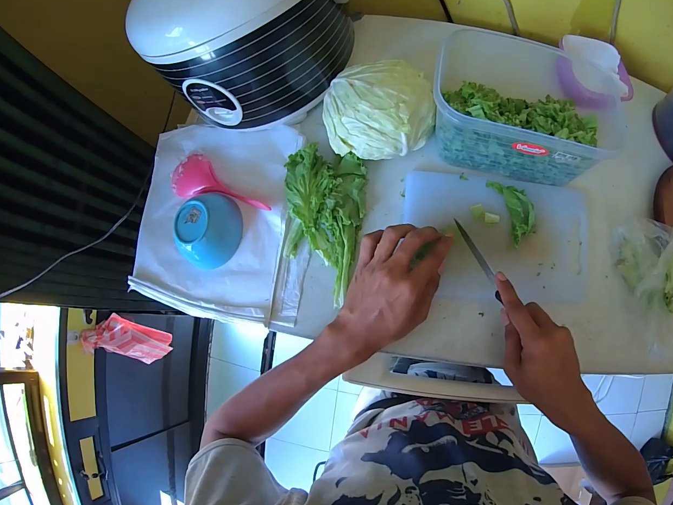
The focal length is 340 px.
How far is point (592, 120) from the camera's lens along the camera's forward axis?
0.953 feet

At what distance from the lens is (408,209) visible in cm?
38.5

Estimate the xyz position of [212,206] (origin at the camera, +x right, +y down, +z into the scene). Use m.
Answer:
(-0.158, -0.057, 0.399)

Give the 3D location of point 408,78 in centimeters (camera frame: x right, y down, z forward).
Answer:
(7.6, -20.1, 34.1)

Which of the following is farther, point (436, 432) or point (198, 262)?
point (198, 262)

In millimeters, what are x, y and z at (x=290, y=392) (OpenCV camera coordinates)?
(-55, 150, 340)

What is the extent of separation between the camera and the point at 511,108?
335 millimetres

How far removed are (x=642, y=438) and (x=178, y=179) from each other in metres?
2.23

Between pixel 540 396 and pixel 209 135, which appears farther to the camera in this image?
pixel 209 135

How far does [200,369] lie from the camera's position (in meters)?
1.37

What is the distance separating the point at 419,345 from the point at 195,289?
0.995 feet

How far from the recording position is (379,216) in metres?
0.40

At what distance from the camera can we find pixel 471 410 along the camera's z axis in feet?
1.11

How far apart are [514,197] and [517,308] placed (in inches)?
5.60

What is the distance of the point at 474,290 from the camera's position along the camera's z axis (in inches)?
14.33

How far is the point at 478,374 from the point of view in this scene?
0.46 meters

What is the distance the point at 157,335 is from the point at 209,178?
2.532 ft

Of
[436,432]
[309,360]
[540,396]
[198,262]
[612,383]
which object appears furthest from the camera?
[612,383]

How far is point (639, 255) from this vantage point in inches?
11.40

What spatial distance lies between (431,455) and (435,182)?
30.2cm

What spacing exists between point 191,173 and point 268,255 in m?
0.17

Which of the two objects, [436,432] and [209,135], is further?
[209,135]

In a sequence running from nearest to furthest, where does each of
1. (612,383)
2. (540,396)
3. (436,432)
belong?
(540,396)
(436,432)
(612,383)
